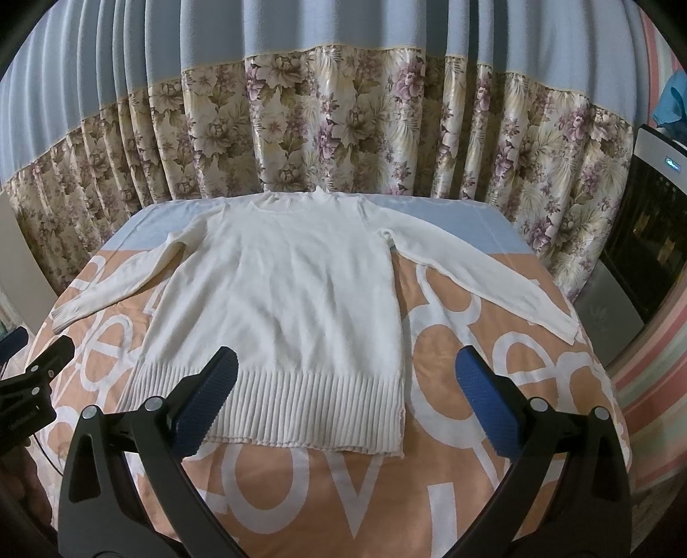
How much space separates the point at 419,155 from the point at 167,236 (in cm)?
71.8

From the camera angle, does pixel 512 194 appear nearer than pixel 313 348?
No

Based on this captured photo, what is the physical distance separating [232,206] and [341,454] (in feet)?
1.836

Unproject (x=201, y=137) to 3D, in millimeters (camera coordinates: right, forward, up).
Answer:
(-439, 650, 421)

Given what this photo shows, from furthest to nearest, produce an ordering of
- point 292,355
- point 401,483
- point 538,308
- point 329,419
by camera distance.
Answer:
point 538,308 > point 292,355 > point 329,419 > point 401,483

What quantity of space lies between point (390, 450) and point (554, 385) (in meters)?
0.234

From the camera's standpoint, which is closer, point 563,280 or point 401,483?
point 401,483

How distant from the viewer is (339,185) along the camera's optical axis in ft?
2.517

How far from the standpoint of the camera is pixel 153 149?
69.0cm

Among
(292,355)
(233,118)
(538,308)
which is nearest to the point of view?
(292,355)

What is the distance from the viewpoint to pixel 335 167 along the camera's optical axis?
722 mm

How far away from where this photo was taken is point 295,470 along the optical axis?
19.4 cm

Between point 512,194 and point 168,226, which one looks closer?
point 168,226

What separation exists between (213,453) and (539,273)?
1.886ft

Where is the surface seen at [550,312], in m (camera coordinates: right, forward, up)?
(0.334, 0.331, -0.061)

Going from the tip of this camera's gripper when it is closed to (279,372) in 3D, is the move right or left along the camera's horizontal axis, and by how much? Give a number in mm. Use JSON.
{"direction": "left", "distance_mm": 72}

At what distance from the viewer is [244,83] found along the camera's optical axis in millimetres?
647

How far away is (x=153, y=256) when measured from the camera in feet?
1.448

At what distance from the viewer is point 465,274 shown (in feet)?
1.307

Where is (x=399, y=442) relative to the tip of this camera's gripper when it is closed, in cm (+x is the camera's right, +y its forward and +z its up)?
(5.1, 7.7, -11.9)

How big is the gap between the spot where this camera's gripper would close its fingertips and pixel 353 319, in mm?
203

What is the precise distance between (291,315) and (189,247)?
27.4 cm

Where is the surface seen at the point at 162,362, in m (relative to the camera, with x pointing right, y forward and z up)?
(-0.230, 0.267, -0.111)

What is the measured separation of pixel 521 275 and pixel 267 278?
0.433 m

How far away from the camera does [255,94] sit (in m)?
0.606

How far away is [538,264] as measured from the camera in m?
0.429

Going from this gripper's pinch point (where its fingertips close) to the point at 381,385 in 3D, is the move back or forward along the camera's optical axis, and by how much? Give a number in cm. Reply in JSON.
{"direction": "forward", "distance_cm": 13.0}
